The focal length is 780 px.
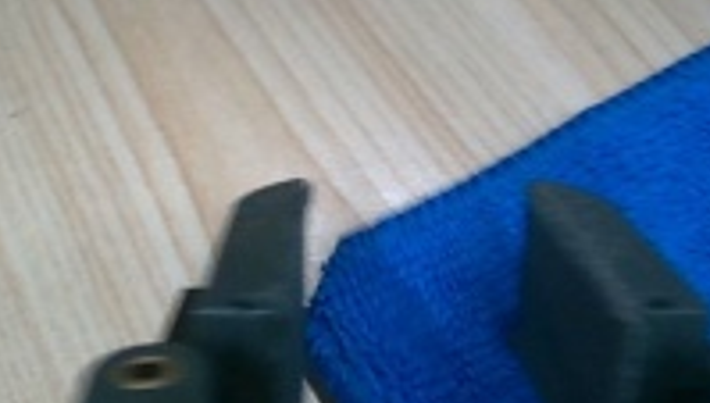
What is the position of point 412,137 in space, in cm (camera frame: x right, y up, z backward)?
(0.9, 1.1, -12.8)

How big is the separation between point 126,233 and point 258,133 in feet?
0.09

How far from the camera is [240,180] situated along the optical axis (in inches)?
4.87

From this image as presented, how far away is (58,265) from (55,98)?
3.1 centimetres

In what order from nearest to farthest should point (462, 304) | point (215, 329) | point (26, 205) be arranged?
1. point (215, 329)
2. point (462, 304)
3. point (26, 205)

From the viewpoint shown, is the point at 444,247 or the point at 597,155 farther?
the point at 597,155

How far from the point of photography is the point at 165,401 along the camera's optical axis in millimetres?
65

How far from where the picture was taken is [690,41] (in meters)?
0.14

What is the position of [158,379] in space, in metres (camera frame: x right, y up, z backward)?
(-0.018, -0.016, -0.069)

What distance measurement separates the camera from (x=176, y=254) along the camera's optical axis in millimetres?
118

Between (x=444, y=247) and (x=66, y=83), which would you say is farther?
(x=66, y=83)

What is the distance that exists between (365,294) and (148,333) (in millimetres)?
35

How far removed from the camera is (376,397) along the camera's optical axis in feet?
0.30

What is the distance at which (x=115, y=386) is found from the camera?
6.6 centimetres

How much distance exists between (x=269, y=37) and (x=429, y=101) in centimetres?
3.1

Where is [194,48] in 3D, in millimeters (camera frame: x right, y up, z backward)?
(-28, 27, -136)

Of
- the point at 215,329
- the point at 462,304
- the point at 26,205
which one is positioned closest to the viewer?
the point at 215,329

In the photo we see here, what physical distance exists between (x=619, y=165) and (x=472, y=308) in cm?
4.0

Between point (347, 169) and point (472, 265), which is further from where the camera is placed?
point (347, 169)

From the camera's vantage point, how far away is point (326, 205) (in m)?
0.12

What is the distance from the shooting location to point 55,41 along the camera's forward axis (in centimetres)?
13.6

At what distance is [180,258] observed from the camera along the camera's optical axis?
11.7 centimetres
